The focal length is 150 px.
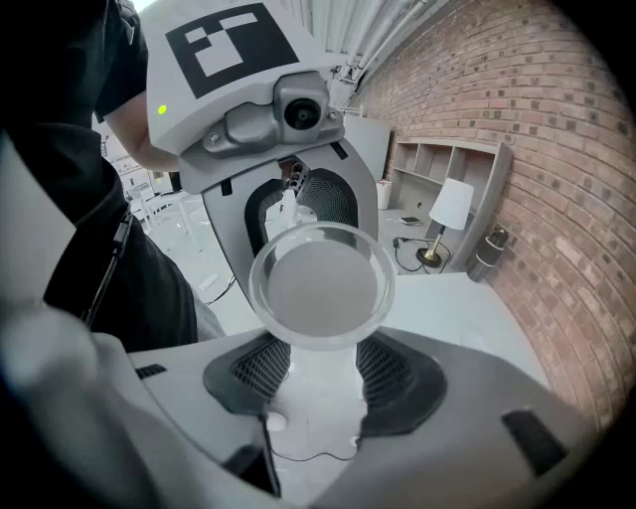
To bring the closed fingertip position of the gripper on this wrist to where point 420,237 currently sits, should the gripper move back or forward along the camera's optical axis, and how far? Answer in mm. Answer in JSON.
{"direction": "forward", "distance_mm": 704}

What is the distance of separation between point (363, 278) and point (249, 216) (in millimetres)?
73

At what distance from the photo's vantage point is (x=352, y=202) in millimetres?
97

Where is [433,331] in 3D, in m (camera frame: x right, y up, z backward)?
(0.329, -0.226, -0.344)

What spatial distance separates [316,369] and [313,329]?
3.528ft

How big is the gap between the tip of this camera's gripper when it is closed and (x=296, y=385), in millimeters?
1043

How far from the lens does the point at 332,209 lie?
114 millimetres

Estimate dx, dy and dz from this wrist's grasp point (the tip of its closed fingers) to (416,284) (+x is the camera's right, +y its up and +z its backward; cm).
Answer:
(36.5, -6.4, -38.7)

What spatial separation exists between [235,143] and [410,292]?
572 mm

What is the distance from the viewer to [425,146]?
736 millimetres

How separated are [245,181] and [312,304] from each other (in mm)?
77

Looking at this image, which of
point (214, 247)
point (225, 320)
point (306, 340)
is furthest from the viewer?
point (214, 247)

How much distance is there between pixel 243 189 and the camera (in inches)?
2.97

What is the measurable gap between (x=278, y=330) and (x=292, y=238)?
0.170ft

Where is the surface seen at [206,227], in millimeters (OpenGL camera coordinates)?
(-2048, 469, -2324)

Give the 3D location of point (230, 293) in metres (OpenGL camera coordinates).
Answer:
(-0.858, -0.389, -1.292)

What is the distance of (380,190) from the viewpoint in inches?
42.43

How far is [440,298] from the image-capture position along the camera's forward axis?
43.8 centimetres

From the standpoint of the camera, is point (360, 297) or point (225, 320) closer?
point (360, 297)

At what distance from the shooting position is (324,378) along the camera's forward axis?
0.805 meters

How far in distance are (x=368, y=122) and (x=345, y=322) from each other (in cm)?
174.4

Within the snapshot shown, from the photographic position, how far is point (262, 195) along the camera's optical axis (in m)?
0.083

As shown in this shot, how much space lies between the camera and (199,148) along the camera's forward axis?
0.193 ft

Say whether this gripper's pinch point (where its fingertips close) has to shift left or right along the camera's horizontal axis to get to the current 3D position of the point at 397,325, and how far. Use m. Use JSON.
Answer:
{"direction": "right", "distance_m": 0.227}

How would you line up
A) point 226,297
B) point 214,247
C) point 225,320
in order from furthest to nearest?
point 214,247
point 226,297
point 225,320

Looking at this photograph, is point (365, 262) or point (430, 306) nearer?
point (365, 262)

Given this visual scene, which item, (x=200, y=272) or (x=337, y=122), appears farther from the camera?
(x=200, y=272)
